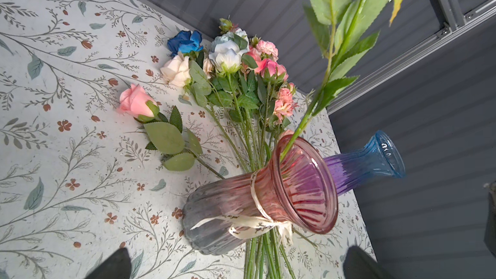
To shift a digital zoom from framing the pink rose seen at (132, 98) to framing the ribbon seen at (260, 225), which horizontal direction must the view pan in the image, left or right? Right
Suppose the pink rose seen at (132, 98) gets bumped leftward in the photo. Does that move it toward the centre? No
